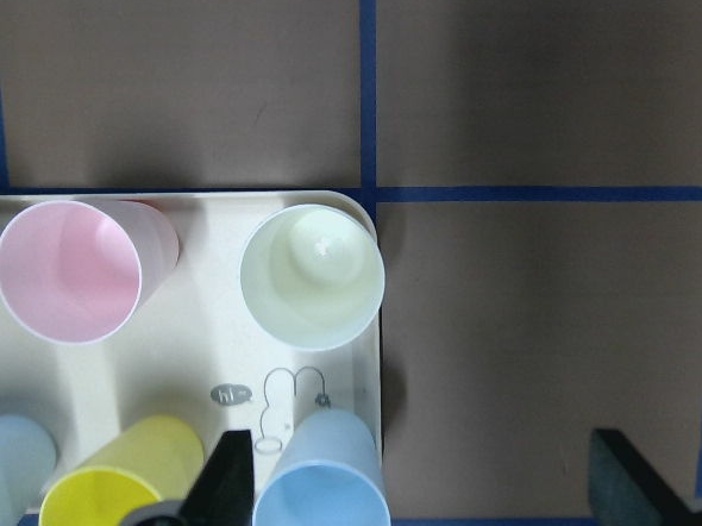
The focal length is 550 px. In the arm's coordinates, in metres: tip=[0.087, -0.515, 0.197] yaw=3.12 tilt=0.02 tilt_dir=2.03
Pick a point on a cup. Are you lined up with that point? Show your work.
Cup: pixel (311, 263)
Where the gripper would land: (401, 286)
Offset right in the image ≈ -0.060 m
Offset up in the image ≈ 0.017 m
Image right, in the arm's axes = (cos(yaw), sin(yaw)) = (cos(3.12), sin(3.12)) = (-1.000, 0.022)
Image up, in the arm's axes = (-sin(yaw), cos(yaw)) = (-0.022, -1.000)
Move = offset right · image right + offset up · image up = -0.060 · (-1.000, 0.022) + 0.017 · (-0.022, -1.000) = (0.060, -0.018) m
New position = tip + move = (0.087, -0.515) + (0.060, -0.018) = (0.147, -0.533) m
Distance to move = √(0.060² + (-0.018)²) = 0.063 m
Lined up (within 0.02 m)? 0.063 ≥ 0.02, so no
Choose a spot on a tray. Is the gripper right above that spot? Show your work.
Tray: pixel (192, 358)
Where the gripper would land: (401, 286)
Offset right in the image ≈ -0.145 m
Offset up in the image ≈ -0.048 m
Image right, in the arm's axes = (cos(yaw), sin(yaw)) = (cos(3.12), sin(3.12)) = (-1.000, 0.022)
Image up, in the arm's axes = (-sin(yaw), cos(yaw)) = (-0.022, -1.000)
Move = offset right · image right + offset up · image up = -0.145 · (-1.000, 0.022) + (-0.048) · (-0.022, -1.000) = (0.146, 0.045) m
New position = tip + move = (0.087, -0.515) + (0.146, 0.045) = (0.233, -0.470) m
Distance to move = √(0.146² + 0.045²) = 0.153 m
Lined up (within 0.02 m)? 0.153 ≥ 0.02, so no
